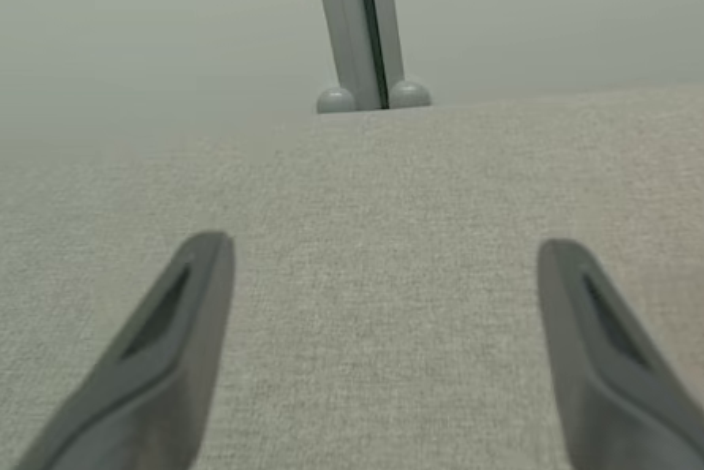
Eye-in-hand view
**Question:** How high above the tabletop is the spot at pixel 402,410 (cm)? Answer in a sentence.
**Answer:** Its height is 0.0 cm.

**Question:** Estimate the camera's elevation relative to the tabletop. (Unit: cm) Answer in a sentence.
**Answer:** It's 19.3 cm up.

